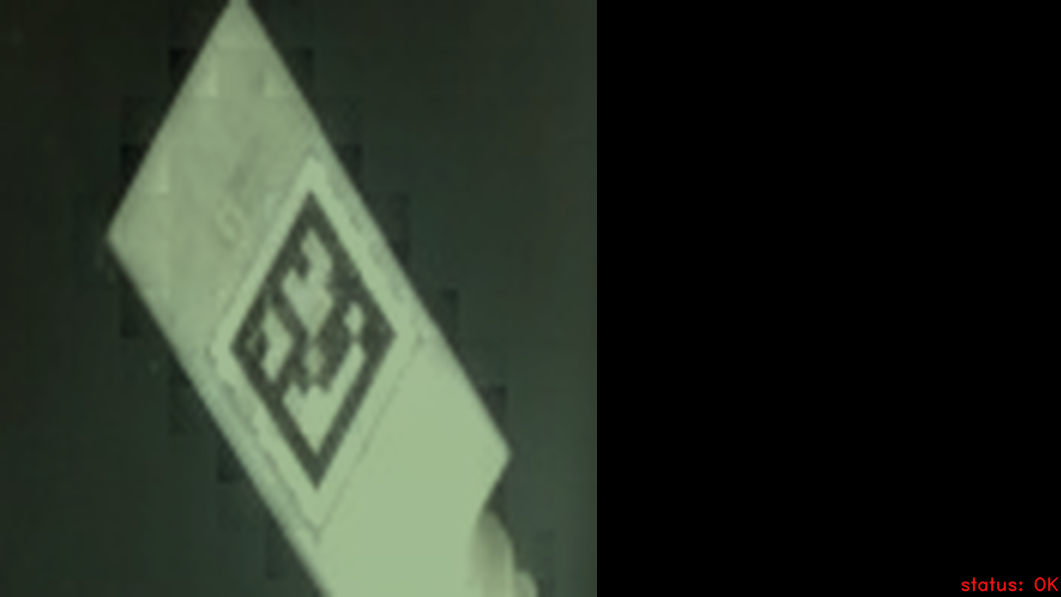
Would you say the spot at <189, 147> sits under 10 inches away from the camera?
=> yes
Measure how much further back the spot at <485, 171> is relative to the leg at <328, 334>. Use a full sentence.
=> The distance from the camera to the spot at <485, 171> exceeds that to the leg at <328, 334> by 1.5 inches.
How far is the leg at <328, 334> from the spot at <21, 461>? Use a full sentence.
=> A string stretched from the leg at <328, 334> to the spot at <21, 461> would measure 2.4 inches.
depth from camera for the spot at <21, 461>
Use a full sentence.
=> Relative to the camera, the spot at <21, 461> sits at a depth of 6.7 inches.
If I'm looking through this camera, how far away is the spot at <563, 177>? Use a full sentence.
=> The range from the camera to the spot at <563, 177> is 7.7 inches.
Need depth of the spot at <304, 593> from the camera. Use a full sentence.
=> The spot at <304, 593> sits 7.2 inches from the camera.
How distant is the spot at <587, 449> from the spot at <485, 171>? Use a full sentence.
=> As the crow flies, the spot at <485, 171> to the spot at <587, 449> is 1.5 inches.
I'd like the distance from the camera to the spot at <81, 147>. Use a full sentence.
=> The camera sees the spot at <81, 147> at a depth of 6.8 inches.
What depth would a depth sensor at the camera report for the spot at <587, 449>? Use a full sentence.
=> The z-distance from the camera to the spot at <587, 449> is 7.8 inches.
